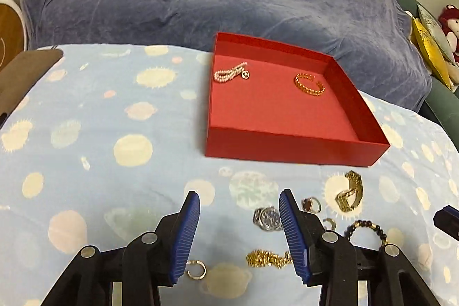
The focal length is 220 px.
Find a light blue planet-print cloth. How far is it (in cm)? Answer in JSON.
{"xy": [83, 153], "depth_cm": 19.5}
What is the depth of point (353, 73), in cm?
81.9
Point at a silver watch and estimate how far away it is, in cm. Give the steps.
Position in the image: (269, 218)
Opposite edges: (264, 207), (268, 231)
Span in the image = √((268 − 264)² + (231 − 207)²) = 24 px
True span ≈ 2.4 cm
Depth = focal length × true span / span in the image = 220 × 2.4 / 24 = 22.0 cm
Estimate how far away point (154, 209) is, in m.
0.182
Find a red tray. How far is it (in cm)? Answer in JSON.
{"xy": [295, 146], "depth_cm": 22.8}
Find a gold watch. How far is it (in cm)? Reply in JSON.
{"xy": [351, 192], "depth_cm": 24.5}
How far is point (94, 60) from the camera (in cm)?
30.3
